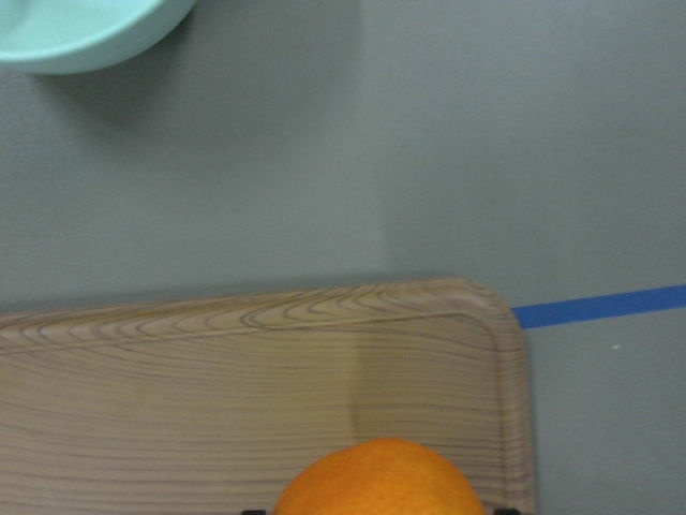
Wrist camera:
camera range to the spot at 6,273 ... 0.210 m
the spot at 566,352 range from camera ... 0.221 m
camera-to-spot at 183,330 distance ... 0.200 m
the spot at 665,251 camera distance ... 0.224 m
